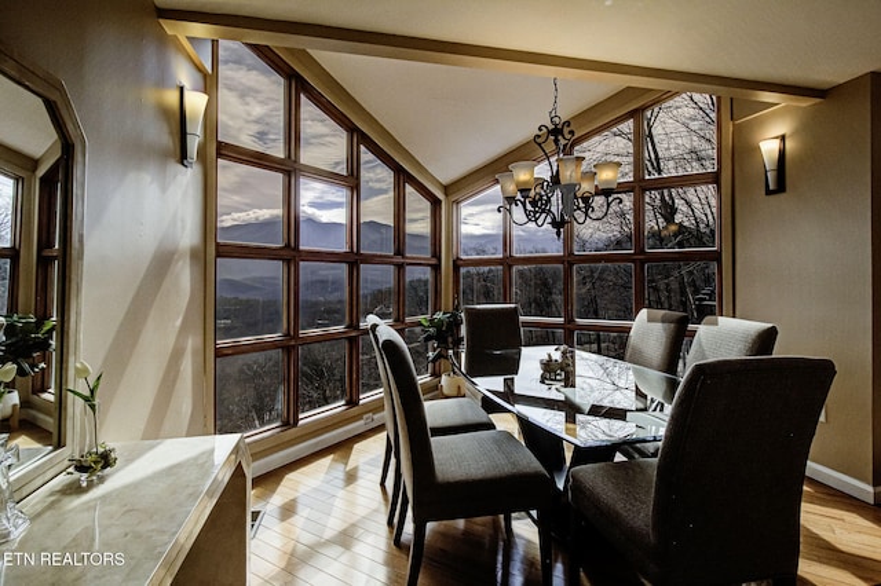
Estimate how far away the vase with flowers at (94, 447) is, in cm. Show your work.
Edge pixels: (76, 362), (96, 479)
True span ≈ 35.6 cm
Span in the image = √((96 - 76)² + (479 - 362)²) = 119 px
Focal length ≈ 440 px
Distance = focal length · true span / span in the image = 440 · 35.6 / 119 = 131.6 cm
